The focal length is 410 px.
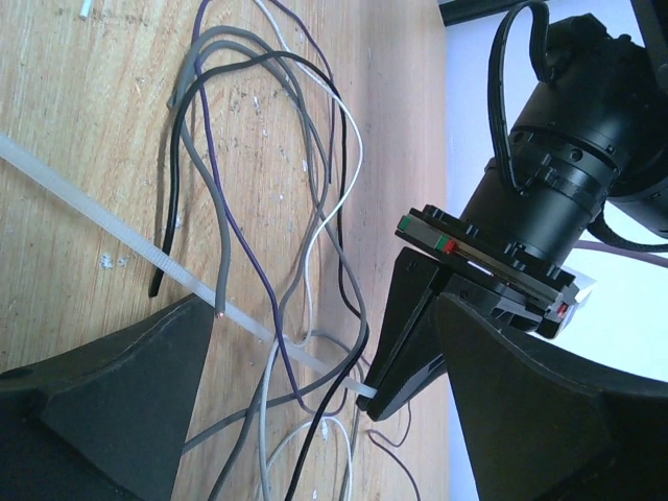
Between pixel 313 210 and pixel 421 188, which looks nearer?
pixel 313 210

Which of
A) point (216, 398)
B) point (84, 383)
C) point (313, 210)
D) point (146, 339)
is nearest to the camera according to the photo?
point (84, 383)

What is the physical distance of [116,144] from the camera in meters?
0.13

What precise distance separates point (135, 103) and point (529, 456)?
14.7cm

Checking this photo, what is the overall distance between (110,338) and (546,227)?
17.7 cm

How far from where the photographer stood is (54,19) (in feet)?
0.36

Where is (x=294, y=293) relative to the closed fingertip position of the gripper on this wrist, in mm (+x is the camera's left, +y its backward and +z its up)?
(17, -74, -4)

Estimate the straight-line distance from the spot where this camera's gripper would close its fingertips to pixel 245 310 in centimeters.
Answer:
5.0

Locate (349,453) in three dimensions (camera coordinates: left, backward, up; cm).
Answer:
(-0.9, -27.9, -13.7)

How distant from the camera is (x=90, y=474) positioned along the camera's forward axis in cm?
7.5

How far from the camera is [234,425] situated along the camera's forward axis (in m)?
0.17

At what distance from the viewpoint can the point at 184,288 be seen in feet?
0.49

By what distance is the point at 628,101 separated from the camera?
0.602 feet

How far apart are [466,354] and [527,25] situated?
791 millimetres

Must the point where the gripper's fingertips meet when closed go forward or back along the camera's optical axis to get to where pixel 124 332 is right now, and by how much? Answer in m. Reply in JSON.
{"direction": "back", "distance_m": 0.049}

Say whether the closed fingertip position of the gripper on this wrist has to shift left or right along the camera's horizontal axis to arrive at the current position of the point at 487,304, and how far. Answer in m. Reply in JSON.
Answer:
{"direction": "right", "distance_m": 0.071}

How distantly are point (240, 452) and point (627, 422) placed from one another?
0.16 metres

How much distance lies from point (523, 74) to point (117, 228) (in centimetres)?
75.9

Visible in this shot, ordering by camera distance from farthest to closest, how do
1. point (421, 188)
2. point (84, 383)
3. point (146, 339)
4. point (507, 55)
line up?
1. point (507, 55)
2. point (421, 188)
3. point (146, 339)
4. point (84, 383)

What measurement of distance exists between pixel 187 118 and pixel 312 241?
102 mm

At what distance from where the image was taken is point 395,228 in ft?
1.30

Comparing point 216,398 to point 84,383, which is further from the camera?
point 216,398

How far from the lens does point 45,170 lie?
10.7 cm

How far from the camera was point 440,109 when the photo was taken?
0.66 meters

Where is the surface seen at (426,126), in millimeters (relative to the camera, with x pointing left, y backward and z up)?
(-119, -545, 168)

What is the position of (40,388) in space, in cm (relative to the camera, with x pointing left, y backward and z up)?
(4.5, -6.2, -2.1)

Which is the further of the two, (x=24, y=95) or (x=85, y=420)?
(x=24, y=95)
